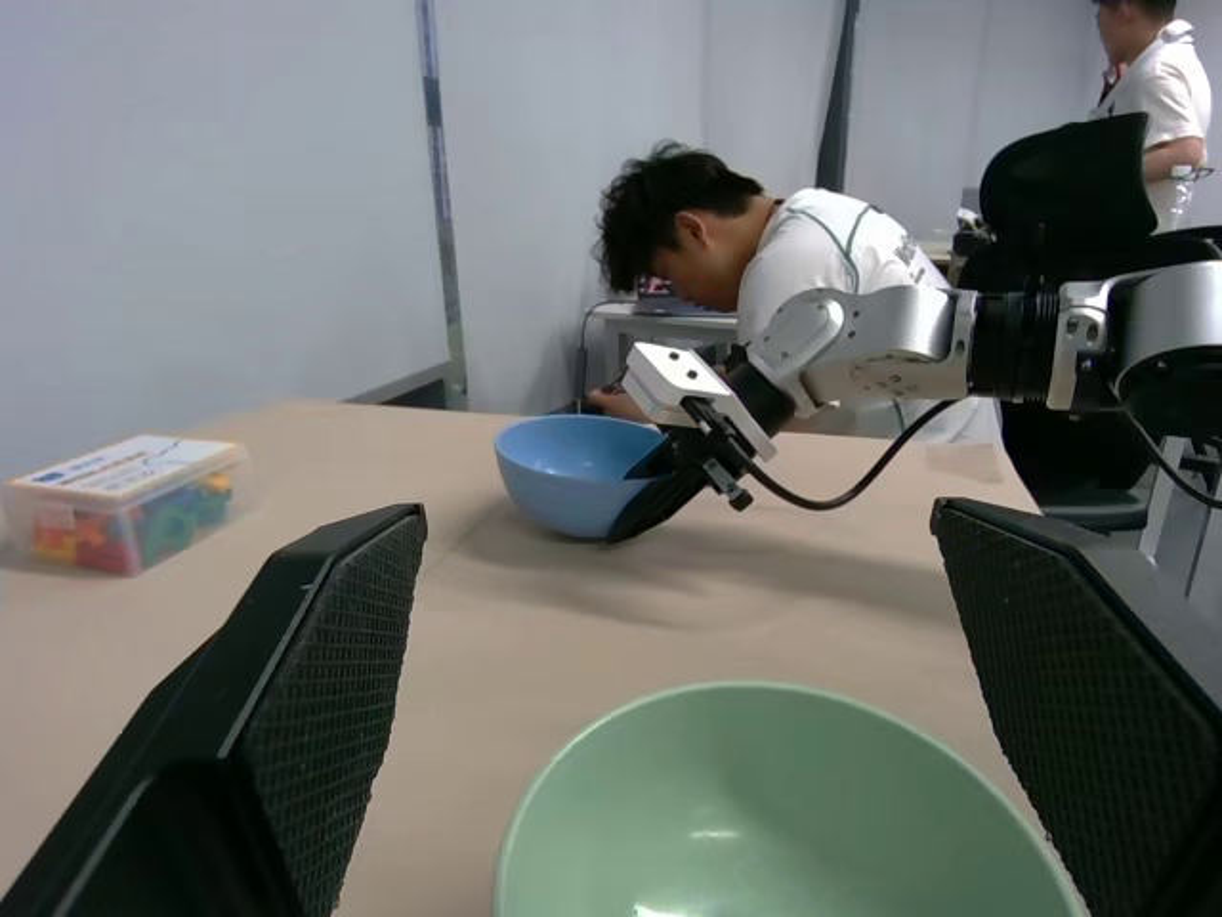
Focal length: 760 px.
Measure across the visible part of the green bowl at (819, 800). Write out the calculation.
Actual size ≈ 14.2 cm
Edges: (524, 800), (1003, 800)
Apparent size = 1003 − 524 = 479 px
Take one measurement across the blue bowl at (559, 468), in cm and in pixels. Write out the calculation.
Actual size ≈ 9.9 cm
Edges: (497, 453), (640, 489)
Apparent size = √((640 − 497)² + (489 − 453)²) = 147 px
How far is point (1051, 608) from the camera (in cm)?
7.6
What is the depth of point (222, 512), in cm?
57.7
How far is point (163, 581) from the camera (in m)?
0.483
